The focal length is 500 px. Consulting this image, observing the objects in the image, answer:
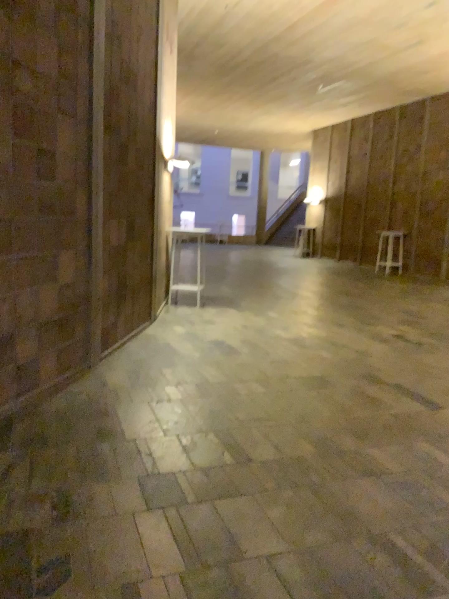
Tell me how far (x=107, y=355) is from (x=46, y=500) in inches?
92.1

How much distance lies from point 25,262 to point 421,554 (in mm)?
2904

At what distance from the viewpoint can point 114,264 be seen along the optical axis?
479 cm

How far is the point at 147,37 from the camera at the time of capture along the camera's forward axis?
4938 mm

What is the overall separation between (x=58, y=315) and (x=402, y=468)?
8.77ft

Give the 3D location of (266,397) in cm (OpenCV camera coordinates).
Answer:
(35, 84, 401)

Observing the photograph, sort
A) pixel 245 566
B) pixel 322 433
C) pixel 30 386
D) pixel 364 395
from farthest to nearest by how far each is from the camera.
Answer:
pixel 364 395 → pixel 30 386 → pixel 322 433 → pixel 245 566

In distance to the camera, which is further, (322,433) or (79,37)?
(79,37)

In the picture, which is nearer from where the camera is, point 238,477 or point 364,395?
point 238,477

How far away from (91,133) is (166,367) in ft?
6.93

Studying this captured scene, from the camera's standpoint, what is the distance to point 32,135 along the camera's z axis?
3.39 m

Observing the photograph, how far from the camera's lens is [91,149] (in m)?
4.16

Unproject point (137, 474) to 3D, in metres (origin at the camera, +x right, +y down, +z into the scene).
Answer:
(-0.47, 0.99, 2.71)

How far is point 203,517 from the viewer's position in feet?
7.77

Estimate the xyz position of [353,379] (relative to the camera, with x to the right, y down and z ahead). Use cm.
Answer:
(117, 78, 449)

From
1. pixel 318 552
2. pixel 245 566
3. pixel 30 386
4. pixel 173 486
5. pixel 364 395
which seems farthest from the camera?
pixel 364 395

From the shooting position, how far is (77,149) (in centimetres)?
395

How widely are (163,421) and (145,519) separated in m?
1.15

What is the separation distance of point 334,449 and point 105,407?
5.36 ft

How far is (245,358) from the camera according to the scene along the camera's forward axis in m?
4.84

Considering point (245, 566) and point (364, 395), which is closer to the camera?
point (245, 566)

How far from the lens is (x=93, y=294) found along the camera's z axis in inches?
173

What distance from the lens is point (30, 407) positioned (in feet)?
11.6
